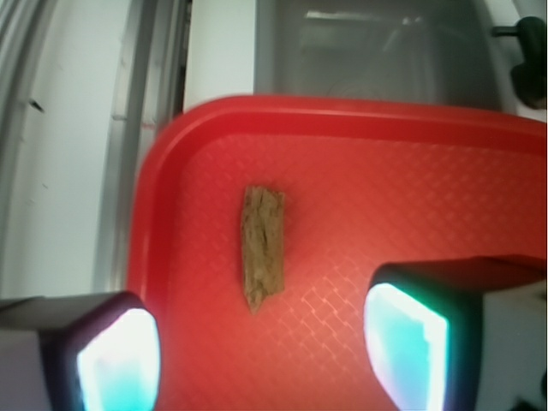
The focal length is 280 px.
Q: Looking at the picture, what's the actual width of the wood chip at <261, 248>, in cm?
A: 2 cm.
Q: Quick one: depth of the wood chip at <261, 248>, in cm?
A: 14 cm.
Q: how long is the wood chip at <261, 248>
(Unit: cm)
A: 6 cm.
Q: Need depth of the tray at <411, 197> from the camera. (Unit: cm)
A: 15 cm.
